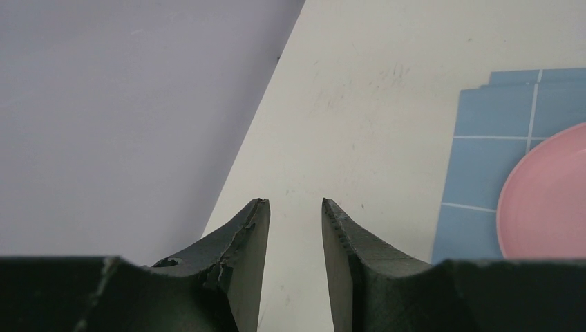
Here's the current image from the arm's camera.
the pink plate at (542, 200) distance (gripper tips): 27.0cm
